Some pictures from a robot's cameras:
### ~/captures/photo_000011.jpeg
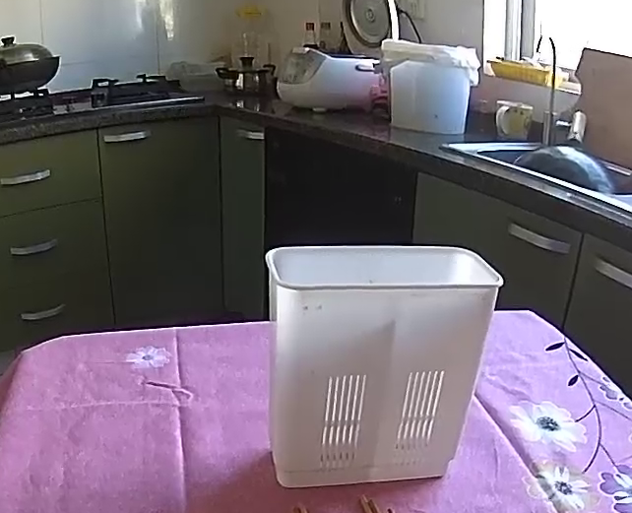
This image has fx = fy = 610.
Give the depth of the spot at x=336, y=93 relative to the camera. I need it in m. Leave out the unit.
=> 1.63
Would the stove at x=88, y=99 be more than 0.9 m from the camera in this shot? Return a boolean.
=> true
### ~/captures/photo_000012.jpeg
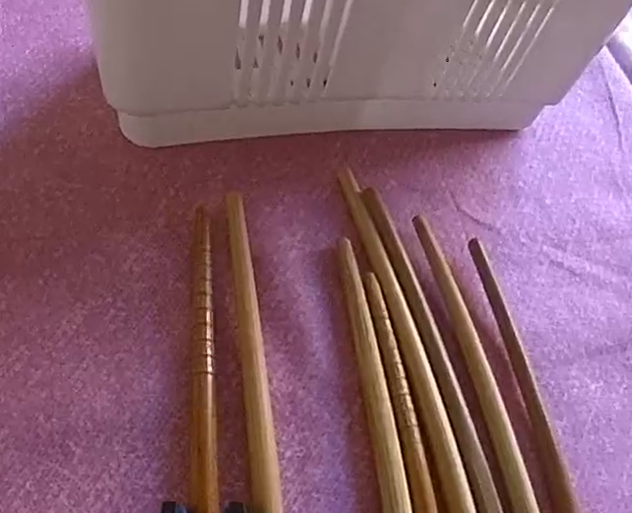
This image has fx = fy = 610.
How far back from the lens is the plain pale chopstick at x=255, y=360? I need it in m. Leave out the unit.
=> 0.14
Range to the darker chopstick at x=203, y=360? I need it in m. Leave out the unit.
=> 0.13
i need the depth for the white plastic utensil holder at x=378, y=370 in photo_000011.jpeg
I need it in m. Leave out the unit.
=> 0.37
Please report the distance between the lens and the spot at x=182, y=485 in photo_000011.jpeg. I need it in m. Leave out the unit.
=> 0.40
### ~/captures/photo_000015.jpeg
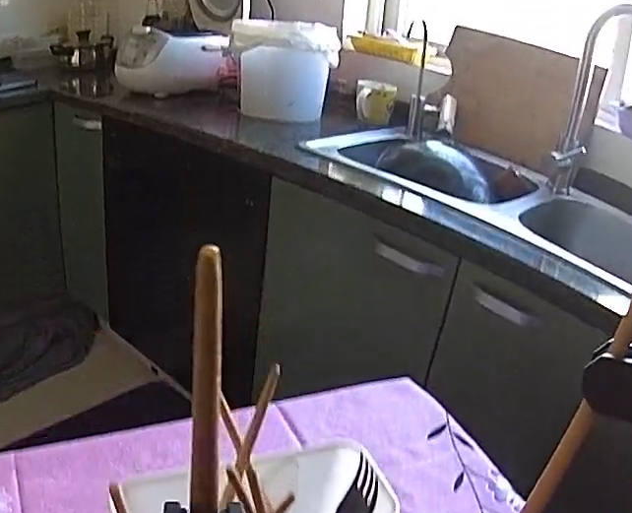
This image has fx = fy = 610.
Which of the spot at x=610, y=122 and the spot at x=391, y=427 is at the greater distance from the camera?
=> spot at x=610, y=122
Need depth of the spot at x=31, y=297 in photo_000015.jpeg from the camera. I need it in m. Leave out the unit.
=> 1.80
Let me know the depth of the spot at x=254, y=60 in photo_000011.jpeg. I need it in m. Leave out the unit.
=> 2.23
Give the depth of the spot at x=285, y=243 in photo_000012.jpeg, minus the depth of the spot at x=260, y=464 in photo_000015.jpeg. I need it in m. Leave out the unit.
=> -0.16
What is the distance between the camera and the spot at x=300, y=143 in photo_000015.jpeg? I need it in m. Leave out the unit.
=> 1.19
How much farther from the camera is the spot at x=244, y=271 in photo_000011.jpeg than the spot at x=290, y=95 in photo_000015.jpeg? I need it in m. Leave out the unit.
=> 0.65
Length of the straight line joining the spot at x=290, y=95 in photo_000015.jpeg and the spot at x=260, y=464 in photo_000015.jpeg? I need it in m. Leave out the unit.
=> 1.12
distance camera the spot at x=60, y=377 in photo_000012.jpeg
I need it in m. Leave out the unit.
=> 0.13
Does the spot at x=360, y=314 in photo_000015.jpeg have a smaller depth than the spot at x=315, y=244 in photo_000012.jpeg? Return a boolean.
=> false
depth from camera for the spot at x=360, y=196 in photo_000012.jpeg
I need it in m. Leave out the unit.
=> 0.16
